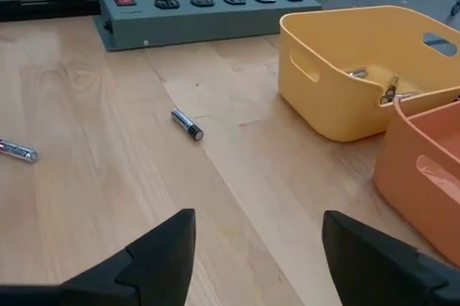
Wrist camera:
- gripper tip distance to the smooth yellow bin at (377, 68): 0.39 m.
